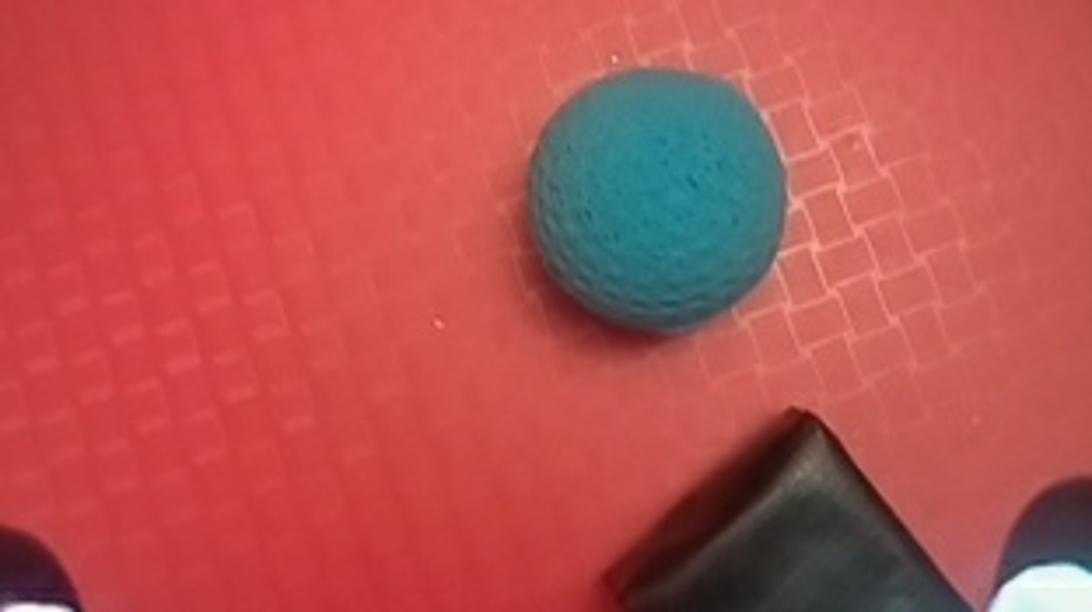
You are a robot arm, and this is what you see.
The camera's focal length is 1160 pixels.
The ball width in inches? Just the number.
1.5

depth from camera for the ball
[inches] Just the number.
6.8

